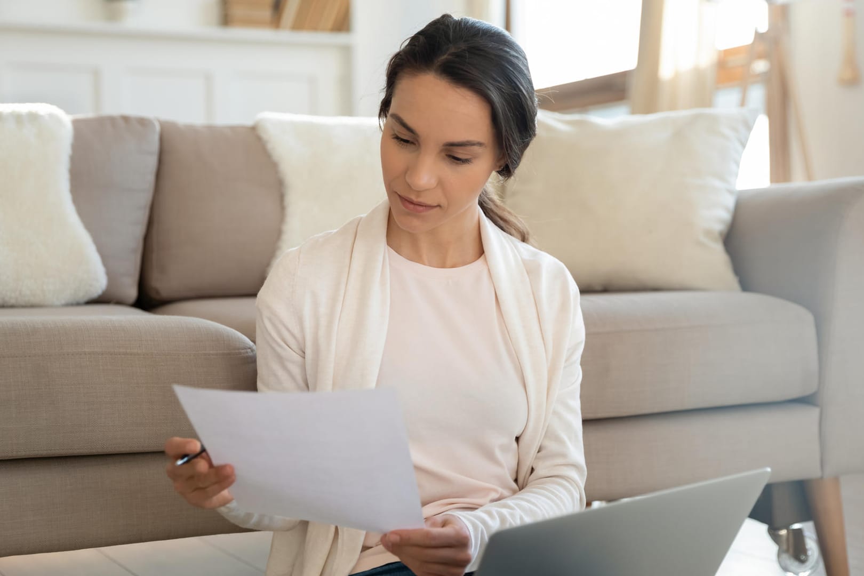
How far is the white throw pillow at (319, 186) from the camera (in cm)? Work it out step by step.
Endpoints: (275, 112), (275, 261)
Real span ≈ 34.1 cm
Apparent span = 261 - 112 = 149 px
Focal length ≈ 880 px
Distance from the camera = focal length · real span / apparent span = 880 · 34.1 / 149 = 201.4 cm
